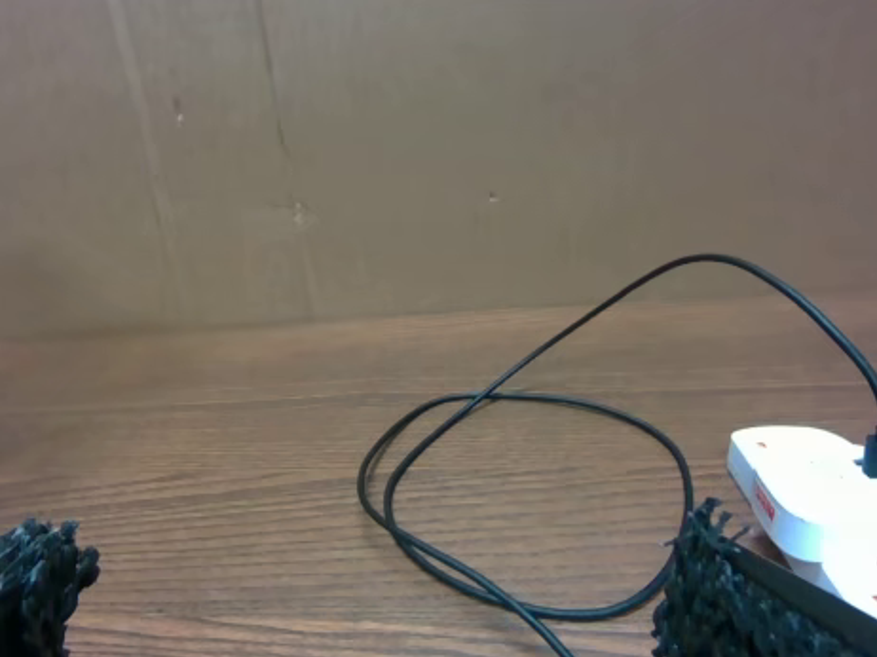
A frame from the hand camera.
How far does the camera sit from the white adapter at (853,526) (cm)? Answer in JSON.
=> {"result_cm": 26.3}
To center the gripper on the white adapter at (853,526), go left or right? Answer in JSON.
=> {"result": "right"}
